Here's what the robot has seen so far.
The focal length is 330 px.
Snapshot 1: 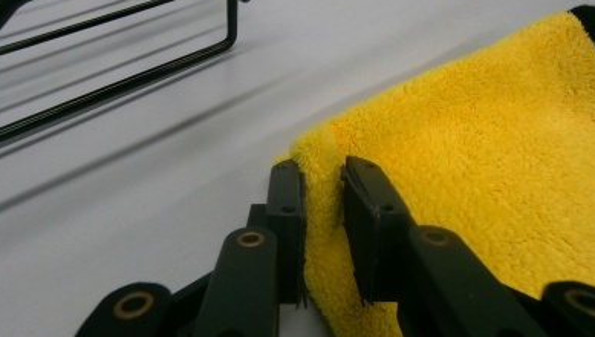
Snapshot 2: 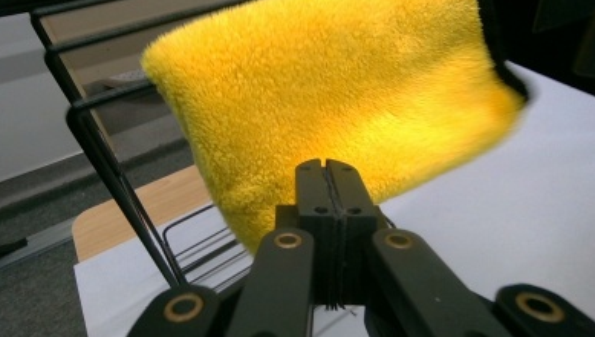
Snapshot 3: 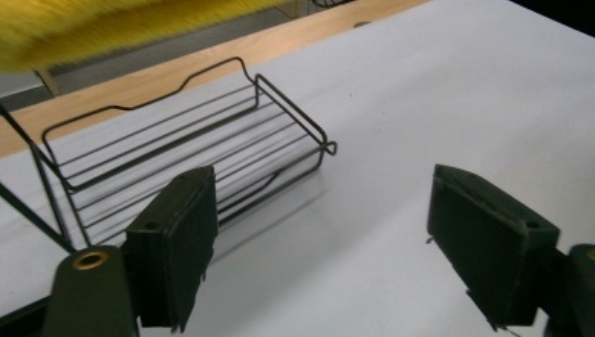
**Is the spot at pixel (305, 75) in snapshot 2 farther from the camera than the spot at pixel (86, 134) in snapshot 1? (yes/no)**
yes

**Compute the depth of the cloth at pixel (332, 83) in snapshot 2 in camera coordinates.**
14.5cm

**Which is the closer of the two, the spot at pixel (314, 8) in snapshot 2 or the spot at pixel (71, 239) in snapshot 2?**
the spot at pixel (314, 8) in snapshot 2

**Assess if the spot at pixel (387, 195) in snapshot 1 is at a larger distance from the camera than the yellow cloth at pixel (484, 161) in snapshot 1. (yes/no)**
no

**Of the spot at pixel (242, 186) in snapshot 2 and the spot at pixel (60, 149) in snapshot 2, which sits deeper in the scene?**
the spot at pixel (60, 149) in snapshot 2

